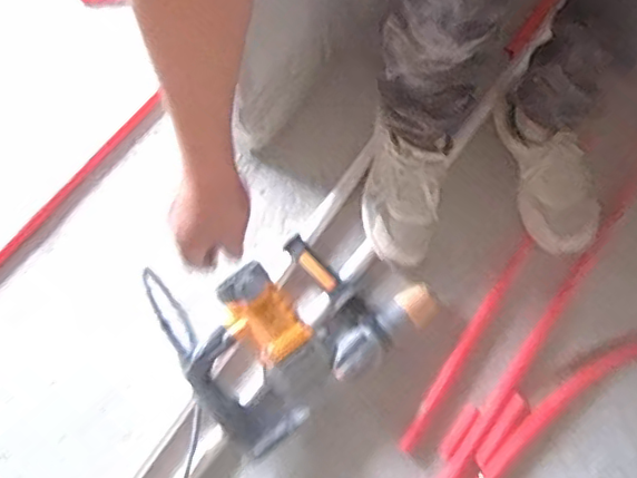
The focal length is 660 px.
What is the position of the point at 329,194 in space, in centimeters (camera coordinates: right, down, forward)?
(1.7, -7.3, 109.2)

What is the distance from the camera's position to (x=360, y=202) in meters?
1.07

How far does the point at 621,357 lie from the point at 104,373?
31.28 inches

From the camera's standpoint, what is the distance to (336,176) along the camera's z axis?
1.10 metres

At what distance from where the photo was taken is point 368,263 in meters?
1.04

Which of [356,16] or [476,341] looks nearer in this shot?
[476,341]

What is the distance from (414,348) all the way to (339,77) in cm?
48.4

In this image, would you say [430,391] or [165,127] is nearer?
[430,391]

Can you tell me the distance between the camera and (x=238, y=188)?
59.2cm

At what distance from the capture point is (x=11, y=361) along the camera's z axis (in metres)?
1.04

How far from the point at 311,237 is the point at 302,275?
64 mm

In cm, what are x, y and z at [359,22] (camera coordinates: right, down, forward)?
(6.8, -36.3, 111.2)

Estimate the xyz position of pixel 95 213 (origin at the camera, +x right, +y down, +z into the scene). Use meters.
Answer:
(-0.375, -0.043, 1.111)

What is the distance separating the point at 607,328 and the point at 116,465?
0.77m

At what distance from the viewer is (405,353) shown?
1.00 metres

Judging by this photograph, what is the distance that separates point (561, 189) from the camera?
0.99m

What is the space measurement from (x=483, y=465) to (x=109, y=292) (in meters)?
0.64

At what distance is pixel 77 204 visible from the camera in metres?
1.10

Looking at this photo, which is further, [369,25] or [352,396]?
[369,25]

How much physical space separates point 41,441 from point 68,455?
0.05m

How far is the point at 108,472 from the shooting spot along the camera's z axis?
966mm
